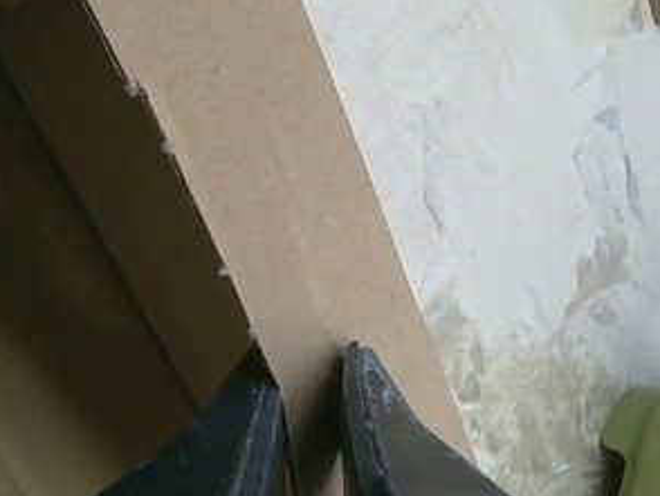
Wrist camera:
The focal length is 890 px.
far object point (524, 373) vs point (113, 340) ... Point (524, 373).
point (142, 290) range from camera ... 22 cm.
sensor-to-point (470, 297) distance ... 34 cm.
point (230, 129) z-depth ... 13 cm.
